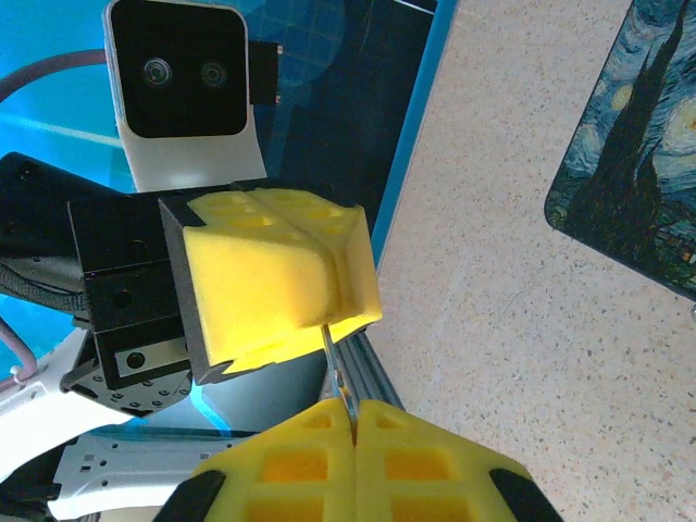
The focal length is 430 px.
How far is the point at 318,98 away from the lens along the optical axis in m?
0.65

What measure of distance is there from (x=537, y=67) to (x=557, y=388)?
27.2cm

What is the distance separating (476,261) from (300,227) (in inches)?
13.34

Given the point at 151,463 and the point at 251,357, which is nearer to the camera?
the point at 251,357

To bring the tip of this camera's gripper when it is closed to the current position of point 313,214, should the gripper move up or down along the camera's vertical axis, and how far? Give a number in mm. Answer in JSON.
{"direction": "up", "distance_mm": 48}

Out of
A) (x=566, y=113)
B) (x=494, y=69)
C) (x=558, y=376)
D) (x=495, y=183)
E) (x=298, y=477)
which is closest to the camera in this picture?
(x=298, y=477)

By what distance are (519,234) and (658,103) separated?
0.621 feet

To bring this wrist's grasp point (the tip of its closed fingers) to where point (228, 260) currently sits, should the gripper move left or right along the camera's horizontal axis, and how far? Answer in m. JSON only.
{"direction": "left", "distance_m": 0.029}

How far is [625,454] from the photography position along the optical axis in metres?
0.24

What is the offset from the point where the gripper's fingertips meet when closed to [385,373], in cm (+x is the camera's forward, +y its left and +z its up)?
(47.8, -4.7, -11.0)

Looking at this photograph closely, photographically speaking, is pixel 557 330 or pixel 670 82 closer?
pixel 670 82

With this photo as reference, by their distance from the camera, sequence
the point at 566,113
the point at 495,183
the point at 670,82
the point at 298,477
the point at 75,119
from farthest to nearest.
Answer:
the point at 75,119 > the point at 495,183 > the point at 566,113 > the point at 670,82 > the point at 298,477

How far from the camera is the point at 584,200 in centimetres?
20.7

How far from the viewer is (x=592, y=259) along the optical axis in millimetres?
286

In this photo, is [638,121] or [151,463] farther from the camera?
[151,463]

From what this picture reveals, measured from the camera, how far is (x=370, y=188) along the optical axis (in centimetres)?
71.6

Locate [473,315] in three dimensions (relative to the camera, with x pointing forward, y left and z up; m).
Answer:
(0.404, -0.118, -0.048)

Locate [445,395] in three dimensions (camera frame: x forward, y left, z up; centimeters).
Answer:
(42.6, -9.6, -13.0)

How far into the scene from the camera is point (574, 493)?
269 millimetres

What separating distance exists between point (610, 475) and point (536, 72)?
1.051 feet

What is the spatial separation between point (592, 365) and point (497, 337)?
98 millimetres

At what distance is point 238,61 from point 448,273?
353 mm

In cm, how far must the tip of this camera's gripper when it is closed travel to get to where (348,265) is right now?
3.5

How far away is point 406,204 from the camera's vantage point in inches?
23.58

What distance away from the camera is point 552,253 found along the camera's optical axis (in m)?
0.32

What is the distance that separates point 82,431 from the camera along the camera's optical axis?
0.962 ft

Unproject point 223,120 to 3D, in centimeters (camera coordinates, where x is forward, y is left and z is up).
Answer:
(15.3, 4.6, 5.3)
